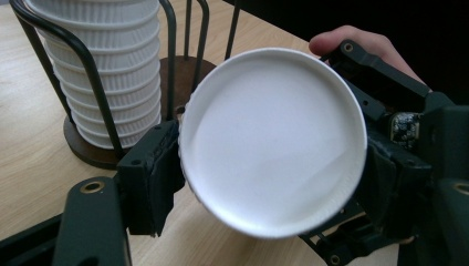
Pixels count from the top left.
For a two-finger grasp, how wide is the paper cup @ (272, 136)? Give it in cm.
6.1 centimetres.
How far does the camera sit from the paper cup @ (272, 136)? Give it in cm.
8.5 centimetres.
